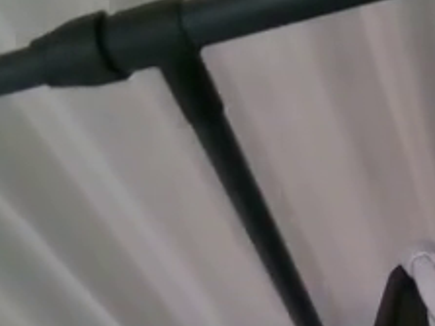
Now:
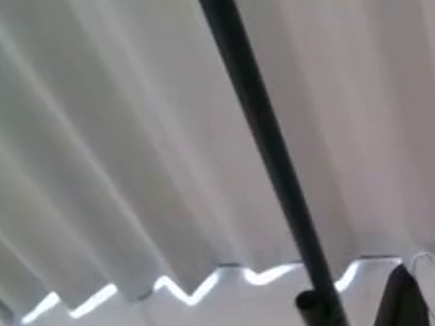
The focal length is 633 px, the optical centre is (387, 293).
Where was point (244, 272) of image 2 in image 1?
out of view
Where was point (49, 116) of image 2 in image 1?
[23, 240]
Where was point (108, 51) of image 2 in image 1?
[77, 171]
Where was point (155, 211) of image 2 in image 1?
[138, 317]
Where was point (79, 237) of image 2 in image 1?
out of view
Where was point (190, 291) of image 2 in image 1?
out of view
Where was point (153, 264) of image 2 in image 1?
out of view
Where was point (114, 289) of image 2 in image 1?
out of view
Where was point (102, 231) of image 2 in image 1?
out of view
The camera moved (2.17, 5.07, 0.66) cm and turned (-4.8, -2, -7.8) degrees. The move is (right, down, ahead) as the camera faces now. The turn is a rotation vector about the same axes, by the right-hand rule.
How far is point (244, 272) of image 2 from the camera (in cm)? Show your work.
Match in image 1: out of view, so can't triangulate
Depth ≈ 170.7 cm
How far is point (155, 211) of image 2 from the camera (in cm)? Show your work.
Match in image 1: (138, 317)
Lens distortion: small
Corrected for the turn = (138, 317) rotated by (4.8, 2, 7.8) degrees = (165, 232)
Parallax in y = 232 - 211 = 21 px
Pixels from centre = 232 - 293 = -61 px
Depth = (focal length × move down - pixels from centre × move ahead) / parallax = (633 × 5.07 - (-61) × 0.66) / 21 = (3209.31 - (-40.26)) / 21 = 3249.57 / 21 = 154.7 cm
